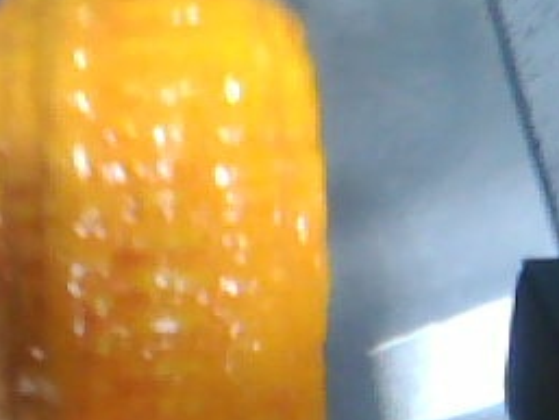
the surface at <157, 347> depth value (inches): 4.6
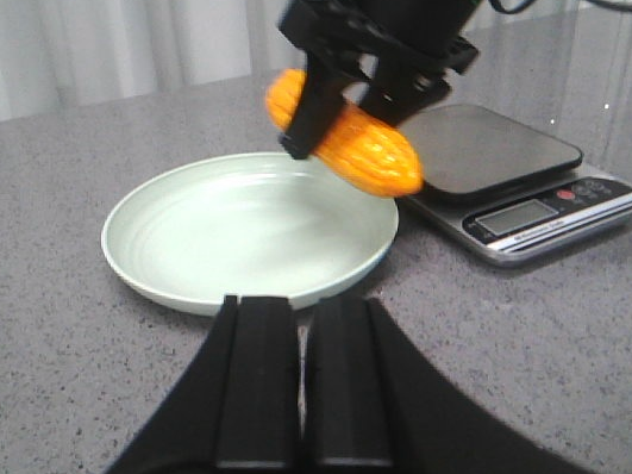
the surface at <69, 437> depth value (inches): 11.0
